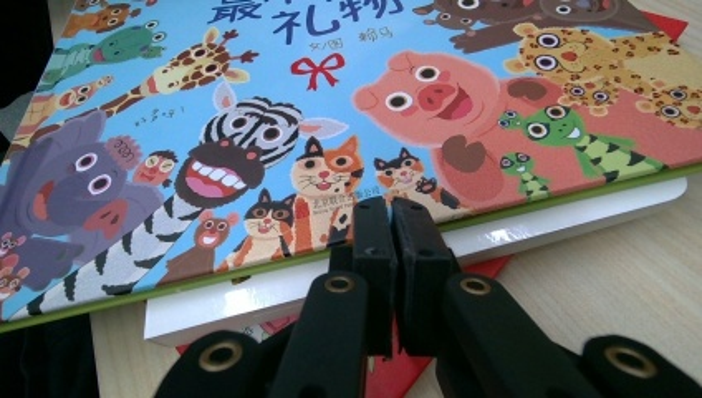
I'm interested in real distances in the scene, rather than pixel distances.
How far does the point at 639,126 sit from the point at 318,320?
4.39 inches

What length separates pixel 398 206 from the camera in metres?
0.089

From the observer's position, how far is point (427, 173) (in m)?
0.106

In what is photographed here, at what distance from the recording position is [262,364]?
0.052 m

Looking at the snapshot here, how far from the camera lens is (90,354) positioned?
0.620 ft

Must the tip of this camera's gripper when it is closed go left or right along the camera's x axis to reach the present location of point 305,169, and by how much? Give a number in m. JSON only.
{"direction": "left", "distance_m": 0.023}

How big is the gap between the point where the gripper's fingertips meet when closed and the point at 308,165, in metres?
0.028

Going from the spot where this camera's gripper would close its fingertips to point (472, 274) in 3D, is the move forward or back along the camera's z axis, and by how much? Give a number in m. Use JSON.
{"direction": "back", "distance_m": 0.047}

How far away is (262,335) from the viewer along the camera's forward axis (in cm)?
10.6

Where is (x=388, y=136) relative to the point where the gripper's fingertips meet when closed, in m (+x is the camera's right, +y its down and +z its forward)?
(0.003, -0.027, 0.005)

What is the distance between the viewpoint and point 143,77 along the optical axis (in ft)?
0.540

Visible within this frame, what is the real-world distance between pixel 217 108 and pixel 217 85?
1.7 centimetres

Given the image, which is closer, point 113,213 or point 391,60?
point 113,213

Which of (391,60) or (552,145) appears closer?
(552,145)

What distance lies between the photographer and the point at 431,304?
0.225ft

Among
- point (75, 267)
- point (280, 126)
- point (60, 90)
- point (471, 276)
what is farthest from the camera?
point (60, 90)

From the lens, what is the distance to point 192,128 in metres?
0.135

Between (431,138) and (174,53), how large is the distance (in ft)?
0.438

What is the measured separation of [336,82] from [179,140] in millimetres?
63

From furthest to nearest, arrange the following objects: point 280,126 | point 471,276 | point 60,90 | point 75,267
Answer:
point 60,90
point 280,126
point 75,267
point 471,276

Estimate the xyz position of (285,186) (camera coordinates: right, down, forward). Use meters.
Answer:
(-0.020, -0.004, 0.109)

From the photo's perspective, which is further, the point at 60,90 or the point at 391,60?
the point at 60,90

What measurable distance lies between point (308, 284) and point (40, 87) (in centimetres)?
17.3

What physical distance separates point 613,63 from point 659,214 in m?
0.058

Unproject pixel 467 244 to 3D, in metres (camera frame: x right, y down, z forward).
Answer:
(0.033, 0.013, 0.103)

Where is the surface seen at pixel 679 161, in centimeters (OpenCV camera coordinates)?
(9.0, -1.0, 9.8)

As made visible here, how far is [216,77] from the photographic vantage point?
0.156 metres
